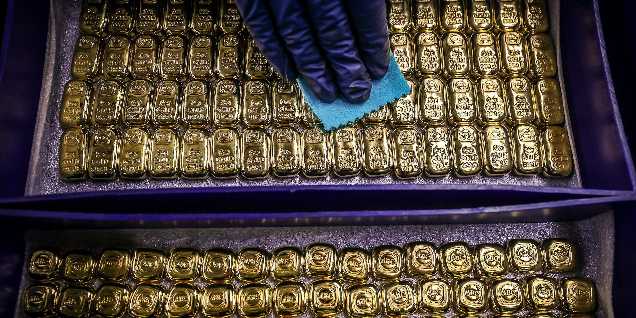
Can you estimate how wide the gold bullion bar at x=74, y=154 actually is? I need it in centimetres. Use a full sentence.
The true width of the gold bullion bar at x=74, y=154 is 2.1 centimetres.
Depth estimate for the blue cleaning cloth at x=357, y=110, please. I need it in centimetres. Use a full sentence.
The depth of the blue cleaning cloth at x=357, y=110 is 36.0 centimetres.
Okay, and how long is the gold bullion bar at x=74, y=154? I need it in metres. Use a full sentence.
The actual length of the gold bullion bar at x=74, y=154 is close to 0.039 metres.
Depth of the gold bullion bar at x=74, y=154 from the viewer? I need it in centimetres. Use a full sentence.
Along the camera's viewing axis, the gold bullion bar at x=74, y=154 is 36.9 centimetres out.
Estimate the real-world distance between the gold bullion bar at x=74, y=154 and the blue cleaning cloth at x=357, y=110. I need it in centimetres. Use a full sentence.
In the real scene, the gold bullion bar at x=74, y=154 and the blue cleaning cloth at x=357, y=110 are separated by 21.8 centimetres, point to point.
